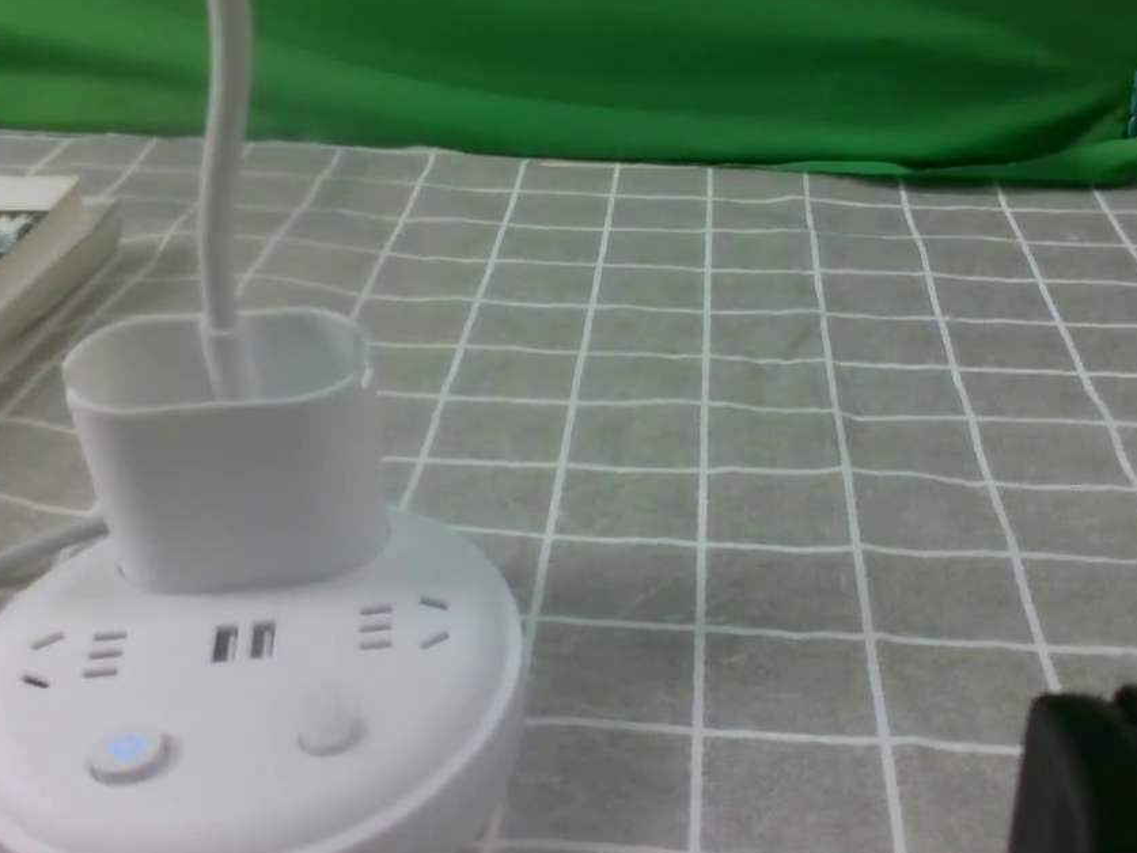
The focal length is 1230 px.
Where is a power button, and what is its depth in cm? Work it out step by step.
Position in the image: (131, 753)
Opposite edges: (91, 755), (167, 755)
Span in the image = 167 − 91 = 76 px
Actual span ≈ 1.6 cm
Distance = focal length × actual span ÷ span in the image = 1230 × 1.6 ÷ 76 = 25.9 cm
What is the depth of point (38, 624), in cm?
30.3
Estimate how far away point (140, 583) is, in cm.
31.2
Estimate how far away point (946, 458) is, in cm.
42.7
